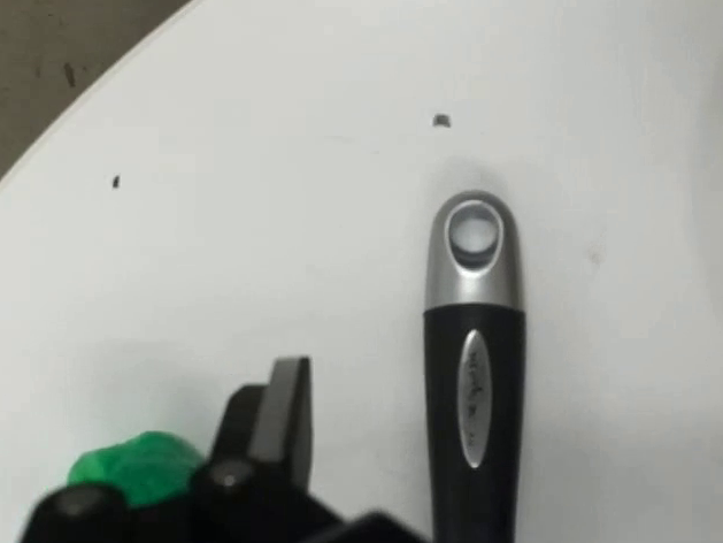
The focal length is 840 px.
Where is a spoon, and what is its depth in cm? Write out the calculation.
Pixel: (471, 396)
Endpoints: (427, 388), (522, 388)
Size in pixels = 522 − 427 = 95 px
Real size ≈ 2.6 cm
Distance from the camera = focal length × real size ÷ size in pixels = 840 × 2.6 ÷ 95 = 23.0 cm
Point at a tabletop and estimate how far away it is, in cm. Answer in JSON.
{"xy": [266, 166], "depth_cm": 25.6}
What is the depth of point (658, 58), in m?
0.236
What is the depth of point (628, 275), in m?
0.247
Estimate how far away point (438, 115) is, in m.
0.247
